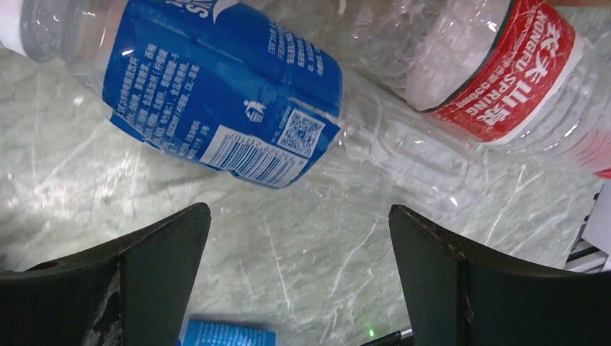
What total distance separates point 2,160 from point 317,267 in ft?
0.599

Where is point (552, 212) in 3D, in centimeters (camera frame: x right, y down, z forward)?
(22.7, 3.8, 29.1)

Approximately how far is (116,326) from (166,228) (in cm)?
3.5

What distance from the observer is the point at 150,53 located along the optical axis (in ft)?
0.291

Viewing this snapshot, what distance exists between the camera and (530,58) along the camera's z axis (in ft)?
0.435

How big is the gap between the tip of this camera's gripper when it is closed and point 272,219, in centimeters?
5.1

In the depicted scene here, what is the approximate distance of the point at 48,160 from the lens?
0.143 m

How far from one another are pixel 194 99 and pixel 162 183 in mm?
85

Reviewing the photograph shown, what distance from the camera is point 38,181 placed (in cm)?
14.5

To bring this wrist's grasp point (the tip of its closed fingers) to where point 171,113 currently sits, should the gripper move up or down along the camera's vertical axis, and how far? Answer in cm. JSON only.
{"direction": "up", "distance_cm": 3.7}

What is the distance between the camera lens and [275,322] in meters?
0.238

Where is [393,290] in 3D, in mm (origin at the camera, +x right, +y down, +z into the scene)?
(70, 101, 266)

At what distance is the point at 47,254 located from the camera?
6.36 inches

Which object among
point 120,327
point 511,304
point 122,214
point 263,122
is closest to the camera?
point 511,304

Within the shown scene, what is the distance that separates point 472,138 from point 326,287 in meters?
0.149

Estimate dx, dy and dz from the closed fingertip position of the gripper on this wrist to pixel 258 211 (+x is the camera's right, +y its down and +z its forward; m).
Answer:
(-0.026, 0.006, 0.041)

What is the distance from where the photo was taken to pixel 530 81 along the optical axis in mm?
137

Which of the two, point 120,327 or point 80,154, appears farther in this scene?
point 80,154

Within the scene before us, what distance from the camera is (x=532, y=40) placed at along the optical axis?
0.428ft

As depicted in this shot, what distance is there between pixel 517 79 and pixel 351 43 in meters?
0.079

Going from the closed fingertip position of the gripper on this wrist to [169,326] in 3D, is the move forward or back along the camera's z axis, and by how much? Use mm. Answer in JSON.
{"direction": "back", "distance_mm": 40}

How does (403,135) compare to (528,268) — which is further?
(403,135)

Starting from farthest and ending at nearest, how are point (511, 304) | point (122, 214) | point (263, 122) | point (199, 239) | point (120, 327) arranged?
point (122, 214), point (199, 239), point (263, 122), point (120, 327), point (511, 304)

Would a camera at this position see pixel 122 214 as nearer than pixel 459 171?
Yes

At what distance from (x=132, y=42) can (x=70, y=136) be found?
0.083 meters

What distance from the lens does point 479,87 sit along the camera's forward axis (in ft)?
0.441

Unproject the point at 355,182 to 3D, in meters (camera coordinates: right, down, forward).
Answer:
(0.029, 0.007, 0.203)
